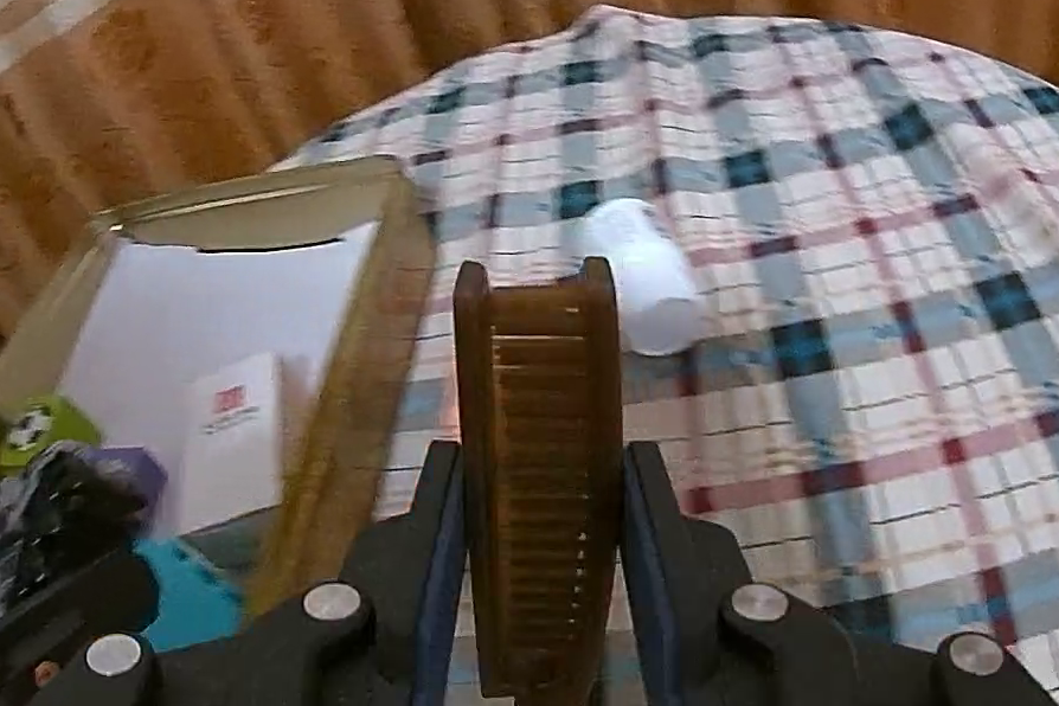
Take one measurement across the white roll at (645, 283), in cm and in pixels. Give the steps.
True size ≈ 6.5 cm
Edge pixels: (603, 201), (681, 352)
Size in pixels = √((681 - 603)² + (352 - 201)²) = 170 px
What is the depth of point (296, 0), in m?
0.64
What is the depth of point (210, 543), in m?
0.21
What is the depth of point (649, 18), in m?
0.45
